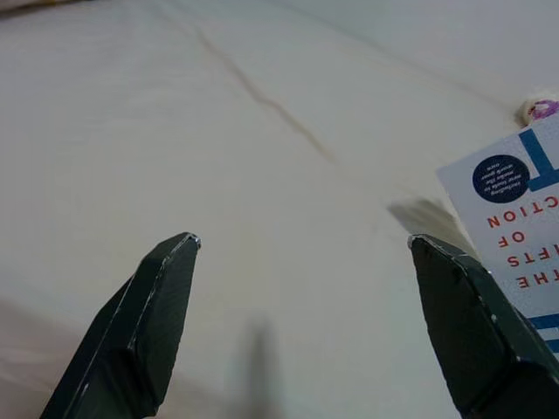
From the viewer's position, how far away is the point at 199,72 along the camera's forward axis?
1.409 ft

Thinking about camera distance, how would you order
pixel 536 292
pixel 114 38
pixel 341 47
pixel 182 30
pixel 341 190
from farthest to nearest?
pixel 341 47
pixel 182 30
pixel 114 38
pixel 341 190
pixel 536 292

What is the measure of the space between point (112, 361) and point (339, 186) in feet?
0.85

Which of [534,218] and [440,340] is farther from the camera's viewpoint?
[534,218]

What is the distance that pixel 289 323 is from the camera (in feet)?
0.63

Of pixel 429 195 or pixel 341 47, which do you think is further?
pixel 341 47

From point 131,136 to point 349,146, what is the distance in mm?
214

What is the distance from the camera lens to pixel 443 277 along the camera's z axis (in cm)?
8.8

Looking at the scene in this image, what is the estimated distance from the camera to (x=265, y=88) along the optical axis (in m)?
0.44

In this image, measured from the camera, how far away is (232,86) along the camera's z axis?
0.42 m

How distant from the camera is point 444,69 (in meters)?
0.85

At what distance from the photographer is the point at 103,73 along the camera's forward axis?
0.36 meters

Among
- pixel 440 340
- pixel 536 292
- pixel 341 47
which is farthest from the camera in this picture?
pixel 341 47

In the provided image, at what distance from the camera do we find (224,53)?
50.9 cm

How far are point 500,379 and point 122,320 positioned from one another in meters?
0.07

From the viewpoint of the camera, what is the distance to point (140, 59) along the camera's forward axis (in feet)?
1.37

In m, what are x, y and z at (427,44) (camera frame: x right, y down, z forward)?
(0.361, -0.404, 0.869)

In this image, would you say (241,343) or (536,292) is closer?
(241,343)

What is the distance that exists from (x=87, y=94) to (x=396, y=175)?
11.77 inches

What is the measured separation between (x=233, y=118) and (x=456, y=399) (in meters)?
0.32

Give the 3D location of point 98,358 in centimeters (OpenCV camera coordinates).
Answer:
(-3.3, 2.7, 6.3)

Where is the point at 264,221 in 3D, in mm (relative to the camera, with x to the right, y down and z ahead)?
(-12, 9, 246)
